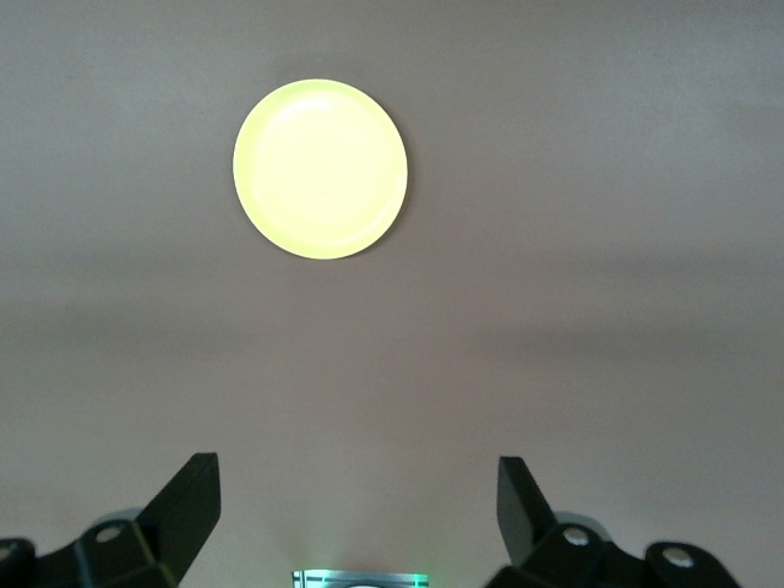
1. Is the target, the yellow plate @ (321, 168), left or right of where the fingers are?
Left.
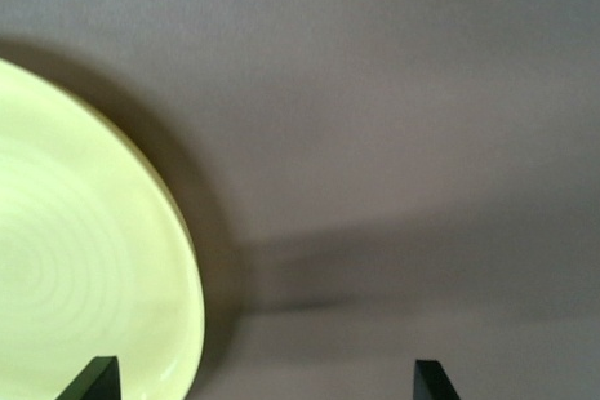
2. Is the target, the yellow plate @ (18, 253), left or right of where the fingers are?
Left.
